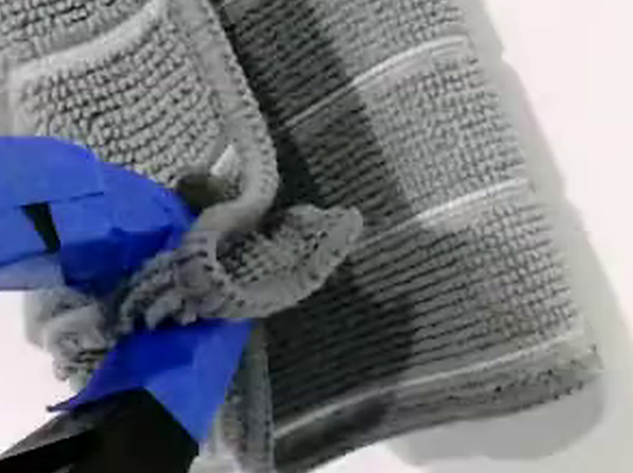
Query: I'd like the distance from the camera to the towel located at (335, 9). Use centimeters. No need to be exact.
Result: Close to 15 cm.
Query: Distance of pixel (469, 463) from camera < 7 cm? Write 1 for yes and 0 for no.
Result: 0
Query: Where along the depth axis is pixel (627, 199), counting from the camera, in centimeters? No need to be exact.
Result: Depth: 15 cm.
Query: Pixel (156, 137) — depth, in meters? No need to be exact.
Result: The camera is 0.14 m from pixel (156, 137).
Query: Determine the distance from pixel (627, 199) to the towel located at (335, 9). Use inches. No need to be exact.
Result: Around 2 in.
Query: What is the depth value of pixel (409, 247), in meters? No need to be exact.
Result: Pixel (409, 247) sits about 0.15 m away.
